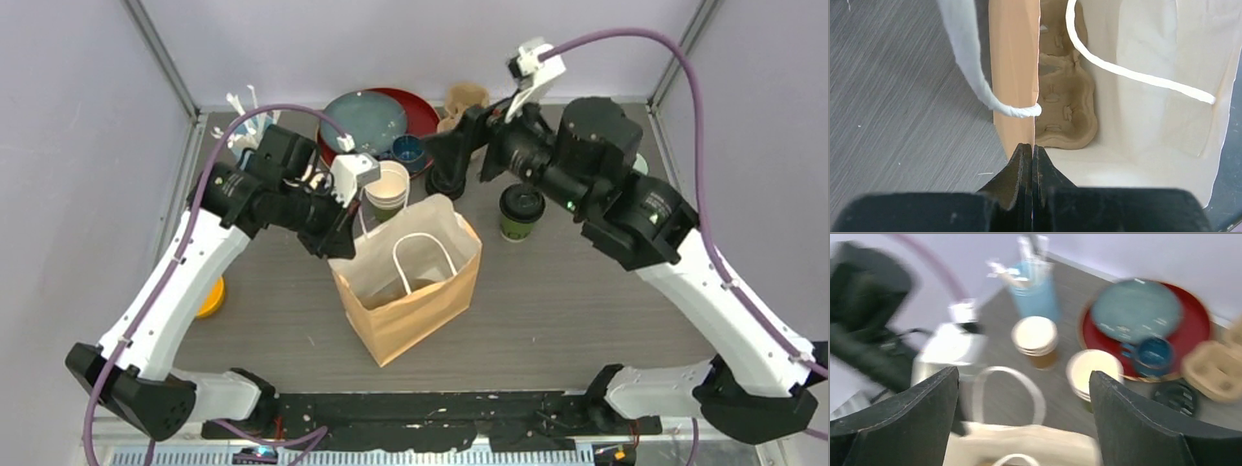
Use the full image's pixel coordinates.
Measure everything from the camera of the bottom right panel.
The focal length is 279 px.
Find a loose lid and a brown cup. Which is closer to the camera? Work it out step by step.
Loose lid: at (1176, 397), depth ≈ 52.3 cm
Brown cup: at (1037, 344), depth ≈ 59.1 cm
Comparison: 52.3 < 59.1
Closer: loose lid
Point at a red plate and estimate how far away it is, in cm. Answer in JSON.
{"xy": [1201, 319], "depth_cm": 64.6}
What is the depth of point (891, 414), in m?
0.08
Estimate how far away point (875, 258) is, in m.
0.25
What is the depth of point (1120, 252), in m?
0.75
